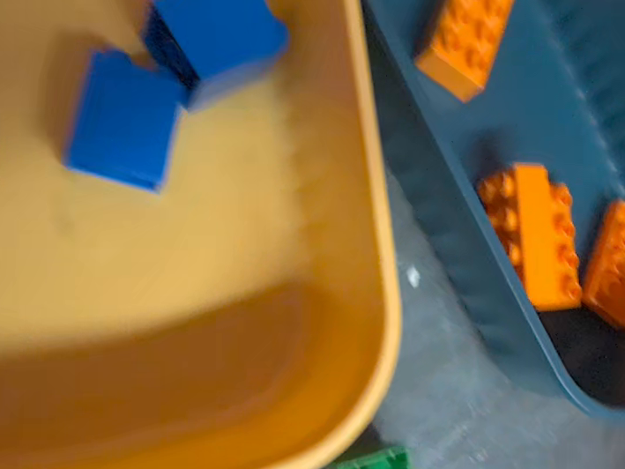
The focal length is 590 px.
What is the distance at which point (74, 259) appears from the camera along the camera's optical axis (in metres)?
0.244

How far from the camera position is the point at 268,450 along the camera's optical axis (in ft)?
0.676

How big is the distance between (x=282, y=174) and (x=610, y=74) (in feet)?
0.646

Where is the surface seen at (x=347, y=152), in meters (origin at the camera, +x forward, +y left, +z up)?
(0.230, -0.016, 0.029)

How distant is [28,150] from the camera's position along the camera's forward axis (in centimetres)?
24.6

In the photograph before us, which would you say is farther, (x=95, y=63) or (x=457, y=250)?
(x=457, y=250)

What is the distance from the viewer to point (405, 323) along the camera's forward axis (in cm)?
28.3

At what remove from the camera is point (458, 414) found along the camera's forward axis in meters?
0.285

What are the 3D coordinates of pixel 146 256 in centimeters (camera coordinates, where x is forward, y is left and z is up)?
(25.2, 5.9, -0.9)

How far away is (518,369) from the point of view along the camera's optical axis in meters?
0.268

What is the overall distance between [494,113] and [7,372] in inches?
9.48

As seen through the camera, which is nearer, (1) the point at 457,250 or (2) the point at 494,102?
(1) the point at 457,250

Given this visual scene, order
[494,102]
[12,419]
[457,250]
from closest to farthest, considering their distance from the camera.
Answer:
1. [12,419]
2. [457,250]
3. [494,102]

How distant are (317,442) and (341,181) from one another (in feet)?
0.301

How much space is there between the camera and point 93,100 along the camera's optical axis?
23.8cm

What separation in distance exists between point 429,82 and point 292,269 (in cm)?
11.7

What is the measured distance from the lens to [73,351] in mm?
239

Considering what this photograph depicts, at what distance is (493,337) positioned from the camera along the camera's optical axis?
27.3cm

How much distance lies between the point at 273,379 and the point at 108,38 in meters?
0.139

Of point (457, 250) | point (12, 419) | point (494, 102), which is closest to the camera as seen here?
point (12, 419)

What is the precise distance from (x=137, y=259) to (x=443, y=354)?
0.141 metres

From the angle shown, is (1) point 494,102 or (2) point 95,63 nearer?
(2) point 95,63

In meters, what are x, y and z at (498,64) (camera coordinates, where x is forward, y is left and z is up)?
(0.321, -0.105, 0.088)
